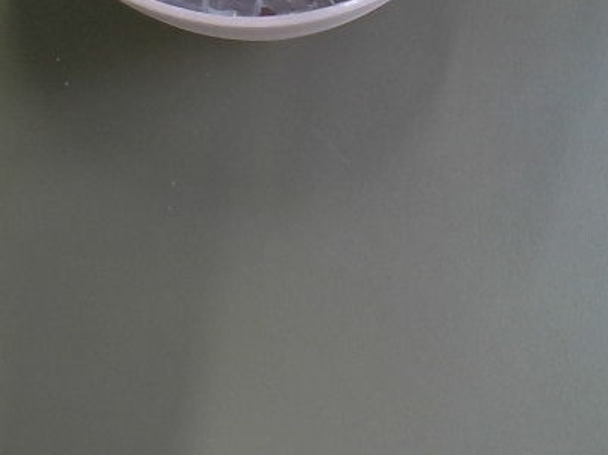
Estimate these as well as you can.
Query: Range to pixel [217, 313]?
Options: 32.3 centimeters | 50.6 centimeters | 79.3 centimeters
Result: 32.3 centimeters
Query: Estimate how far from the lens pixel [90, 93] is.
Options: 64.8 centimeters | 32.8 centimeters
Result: 32.8 centimeters
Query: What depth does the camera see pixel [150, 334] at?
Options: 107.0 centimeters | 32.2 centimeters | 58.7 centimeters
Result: 32.2 centimeters
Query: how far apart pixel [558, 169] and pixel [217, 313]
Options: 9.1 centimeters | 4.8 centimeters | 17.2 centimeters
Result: 17.2 centimeters
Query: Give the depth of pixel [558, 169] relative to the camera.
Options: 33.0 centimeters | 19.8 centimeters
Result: 33.0 centimeters
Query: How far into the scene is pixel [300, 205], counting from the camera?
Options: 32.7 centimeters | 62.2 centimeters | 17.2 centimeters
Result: 32.7 centimeters
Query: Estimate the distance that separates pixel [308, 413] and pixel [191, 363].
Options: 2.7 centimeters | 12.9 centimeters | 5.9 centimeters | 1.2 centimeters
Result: 5.9 centimeters
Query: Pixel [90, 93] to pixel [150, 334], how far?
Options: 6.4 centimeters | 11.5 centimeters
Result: 11.5 centimeters
